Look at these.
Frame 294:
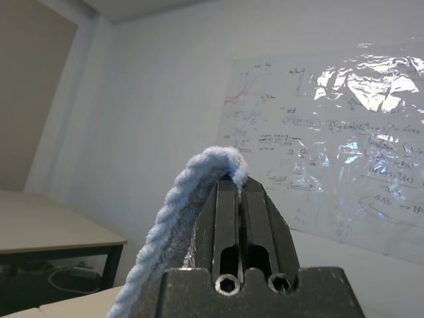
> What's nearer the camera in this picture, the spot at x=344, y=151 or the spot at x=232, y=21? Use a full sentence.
Of the spot at x=344, y=151 and the spot at x=232, y=21, the camera is closer to the spot at x=344, y=151.
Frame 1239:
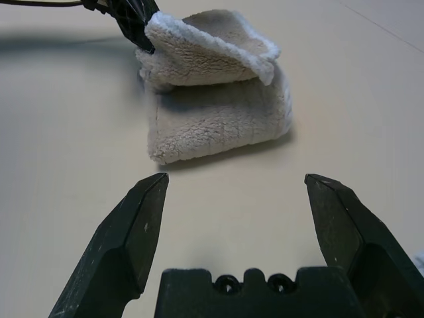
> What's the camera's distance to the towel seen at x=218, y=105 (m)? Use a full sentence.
The range from the camera to the towel seen at x=218, y=105 is 0.2 m.
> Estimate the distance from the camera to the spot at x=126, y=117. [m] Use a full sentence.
The estimated depth of the spot at x=126, y=117 from the camera is 0.3 m.
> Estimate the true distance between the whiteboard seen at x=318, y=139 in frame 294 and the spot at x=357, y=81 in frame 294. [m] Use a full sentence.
The actual distance between the whiteboard seen at x=318, y=139 in frame 294 and the spot at x=357, y=81 in frame 294 is close to 0.3 m.
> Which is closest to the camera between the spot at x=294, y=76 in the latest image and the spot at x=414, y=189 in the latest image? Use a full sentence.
Comparing how far the spot at x=294, y=76 in the latest image and the spot at x=414, y=189 in the latest image are from the camera, the nearer is the spot at x=414, y=189 in the latest image.
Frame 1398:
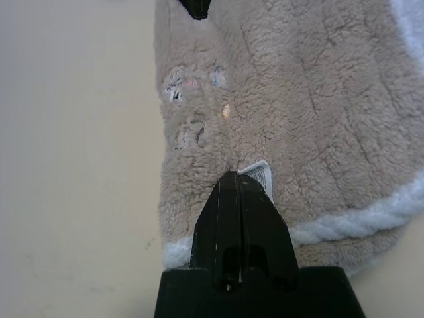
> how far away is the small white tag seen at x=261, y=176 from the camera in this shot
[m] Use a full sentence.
The distance from the camera to the small white tag seen at x=261, y=176 is 0.1 m.
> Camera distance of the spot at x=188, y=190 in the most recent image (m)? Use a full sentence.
The spot at x=188, y=190 in the most recent image is at a depth of 0.1 m.
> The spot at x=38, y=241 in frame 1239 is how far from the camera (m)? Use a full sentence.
Looking through the camera, the spot at x=38, y=241 in frame 1239 is about 0.2 m away.
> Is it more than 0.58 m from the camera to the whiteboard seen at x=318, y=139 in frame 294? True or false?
true
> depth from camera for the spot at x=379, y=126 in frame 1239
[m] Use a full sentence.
The spot at x=379, y=126 in frame 1239 sits 0.3 m from the camera.
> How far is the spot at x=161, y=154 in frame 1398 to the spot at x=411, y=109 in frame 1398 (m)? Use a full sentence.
The Euclidean distance from the spot at x=161, y=154 in frame 1398 to the spot at x=411, y=109 in frame 1398 measures 0.1 m.
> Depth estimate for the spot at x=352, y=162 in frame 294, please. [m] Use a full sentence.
The distance from the camera to the spot at x=352, y=162 in frame 294 comes out to 1.2 m.
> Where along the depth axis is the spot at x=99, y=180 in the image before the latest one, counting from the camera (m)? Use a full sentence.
The depth of the spot at x=99, y=180 in the image before the latest one is 0.2 m.
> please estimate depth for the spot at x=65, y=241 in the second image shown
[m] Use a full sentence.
Looking through the camera, the spot at x=65, y=241 in the second image shown is about 0.2 m away.
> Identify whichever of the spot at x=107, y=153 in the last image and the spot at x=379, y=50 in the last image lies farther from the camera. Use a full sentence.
Comparing the spot at x=107, y=153 in the last image with the spot at x=379, y=50 in the last image, the object at greater depth is the spot at x=107, y=153 in the last image.
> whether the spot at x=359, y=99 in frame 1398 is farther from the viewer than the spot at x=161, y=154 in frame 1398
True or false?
false
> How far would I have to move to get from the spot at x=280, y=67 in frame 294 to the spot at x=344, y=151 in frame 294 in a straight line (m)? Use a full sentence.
distance from the spot at x=280, y=67 in frame 294 to the spot at x=344, y=151 in frame 294 is roughly 0.6 m
